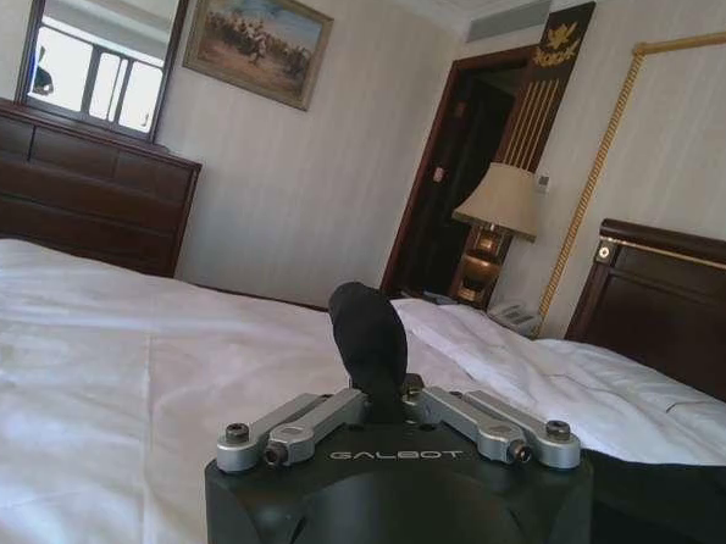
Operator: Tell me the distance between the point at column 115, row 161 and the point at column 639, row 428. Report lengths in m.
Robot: I'd say 2.44 m.
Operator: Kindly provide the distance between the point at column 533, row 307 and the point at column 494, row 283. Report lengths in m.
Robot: 0.28 m or so.
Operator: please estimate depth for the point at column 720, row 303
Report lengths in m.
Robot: Estimated at 1.69 m.
